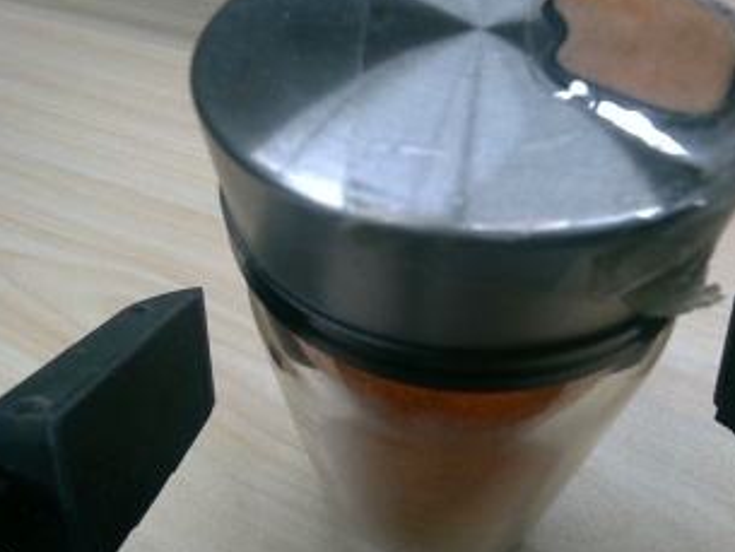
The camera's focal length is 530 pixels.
Which is at a greater distance from the camera, the spot at pixel (201, 471) or the orange-filled shaker at (471, 283)?
Answer: spot at pixel (201, 471)
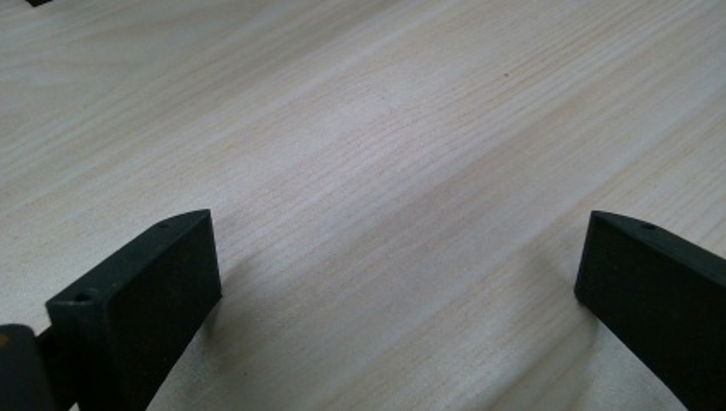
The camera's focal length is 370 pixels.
Which is at a greater distance from the camera, the spot at pixel (36, 43) or the spot at pixel (196, 305)?
Answer: spot at pixel (36, 43)
